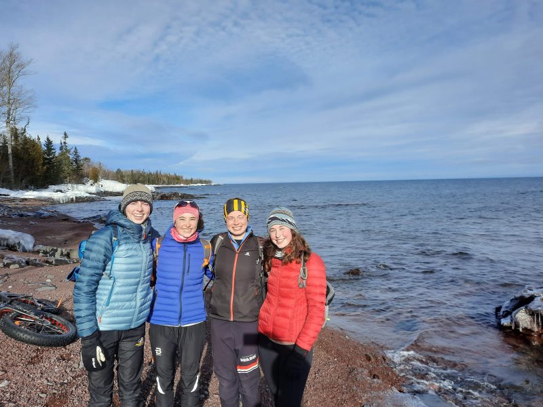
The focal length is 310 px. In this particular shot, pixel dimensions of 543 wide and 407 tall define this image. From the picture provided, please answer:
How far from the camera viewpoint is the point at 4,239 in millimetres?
11758

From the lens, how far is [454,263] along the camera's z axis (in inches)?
547

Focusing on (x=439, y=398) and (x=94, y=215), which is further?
(x=94, y=215)

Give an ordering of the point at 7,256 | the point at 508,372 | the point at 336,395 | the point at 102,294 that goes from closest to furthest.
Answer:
1. the point at 102,294
2. the point at 336,395
3. the point at 508,372
4. the point at 7,256

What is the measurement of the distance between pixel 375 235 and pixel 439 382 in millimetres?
16910

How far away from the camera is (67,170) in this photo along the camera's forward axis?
196 ft

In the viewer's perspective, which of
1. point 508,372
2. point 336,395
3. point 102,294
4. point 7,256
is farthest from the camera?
point 7,256

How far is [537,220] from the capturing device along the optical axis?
27203 millimetres

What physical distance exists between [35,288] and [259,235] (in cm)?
1282

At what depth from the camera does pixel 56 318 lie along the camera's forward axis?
5371 mm

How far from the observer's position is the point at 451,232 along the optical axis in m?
22.7

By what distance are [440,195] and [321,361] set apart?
8333cm

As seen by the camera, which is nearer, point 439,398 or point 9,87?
point 439,398

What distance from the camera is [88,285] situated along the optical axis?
298cm

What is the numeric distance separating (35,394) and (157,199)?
209ft

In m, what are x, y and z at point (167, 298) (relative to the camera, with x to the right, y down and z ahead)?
(-1.11, 1.01, 3.33)

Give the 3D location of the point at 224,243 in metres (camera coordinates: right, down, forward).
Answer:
(-0.53, 0.45, 3.51)

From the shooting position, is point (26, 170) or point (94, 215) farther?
point (26, 170)

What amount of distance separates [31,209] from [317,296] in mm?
33288

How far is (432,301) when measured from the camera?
9.44 meters

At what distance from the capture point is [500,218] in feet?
96.9

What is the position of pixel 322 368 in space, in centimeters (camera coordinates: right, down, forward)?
(84, 275, 521)

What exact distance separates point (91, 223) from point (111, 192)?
55.2 m
